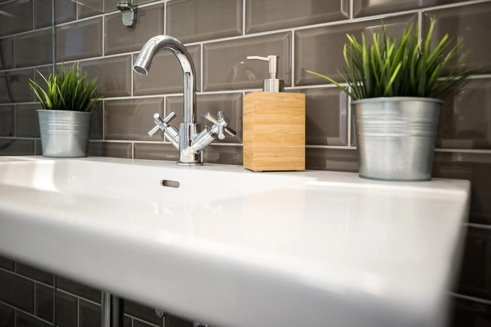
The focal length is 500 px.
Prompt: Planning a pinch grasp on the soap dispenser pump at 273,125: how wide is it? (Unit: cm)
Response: 9.1 cm

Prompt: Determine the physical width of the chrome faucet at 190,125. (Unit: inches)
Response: 4.6 in

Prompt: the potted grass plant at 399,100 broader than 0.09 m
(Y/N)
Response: Y

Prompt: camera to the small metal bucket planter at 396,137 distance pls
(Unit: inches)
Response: 23.9 in

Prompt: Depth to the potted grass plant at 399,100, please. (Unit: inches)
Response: 23.8 in

